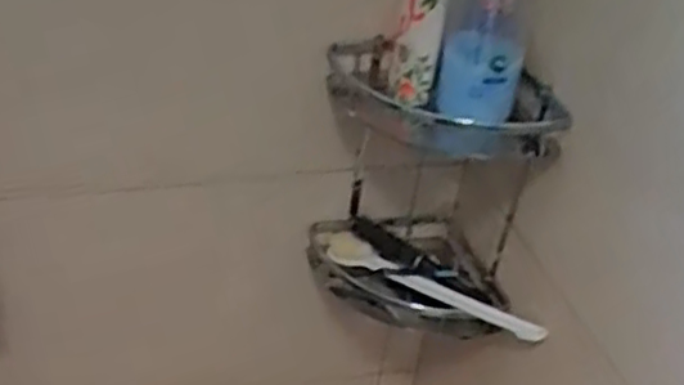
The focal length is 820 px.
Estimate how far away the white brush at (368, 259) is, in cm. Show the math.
Opposite edges: (323, 238), (537, 344)
True size across the line of sight ~ 29.8 cm
Size in the image = sqrt((537 - 323)**2 + (344 - 238)**2) = 239 px
Distance = focal length * true size / size in the image = 820 * 29.8 / 239 = 102.2 cm
